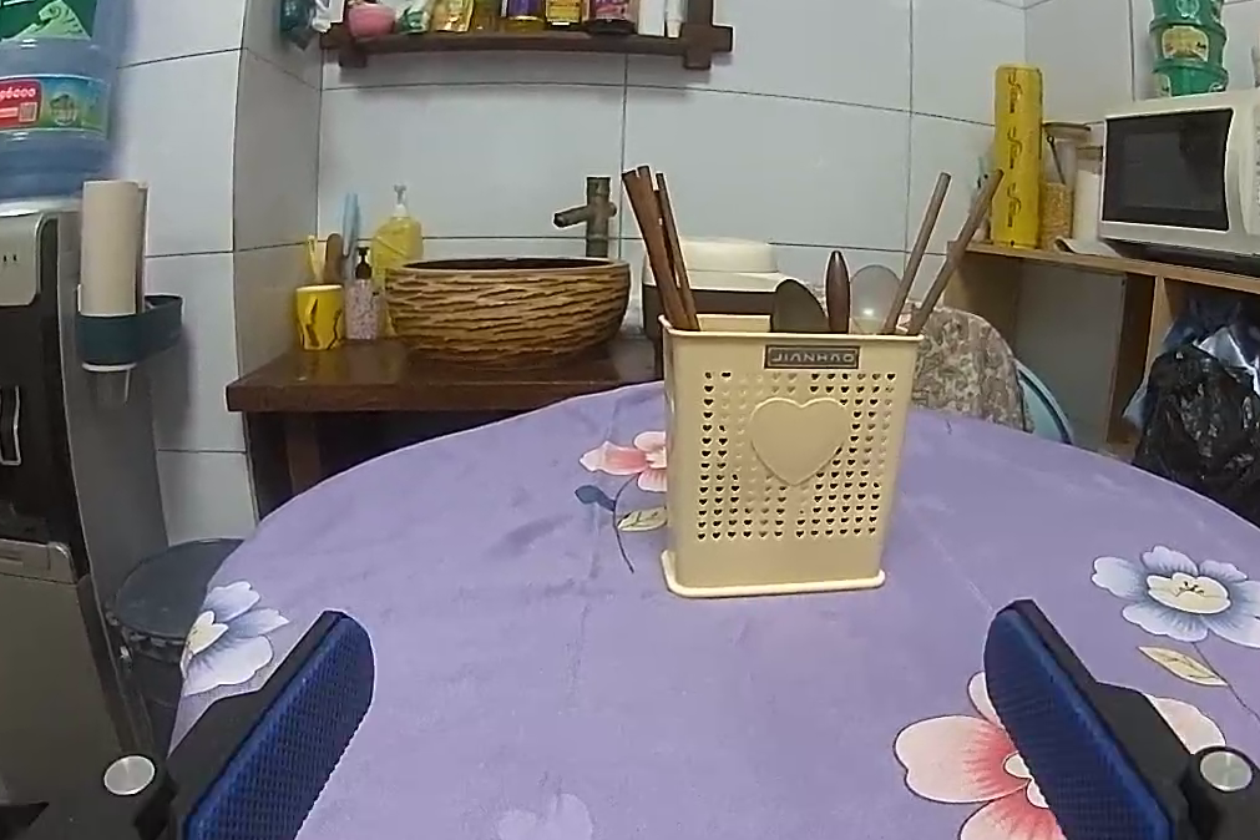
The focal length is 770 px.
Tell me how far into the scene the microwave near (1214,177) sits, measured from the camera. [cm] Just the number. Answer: 86.9
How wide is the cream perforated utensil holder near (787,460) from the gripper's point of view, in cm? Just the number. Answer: 13.0
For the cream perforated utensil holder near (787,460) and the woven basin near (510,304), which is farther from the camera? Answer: woven basin
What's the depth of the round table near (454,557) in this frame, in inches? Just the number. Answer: 17.7
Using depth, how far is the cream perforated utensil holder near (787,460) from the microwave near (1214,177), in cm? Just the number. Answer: 91.4
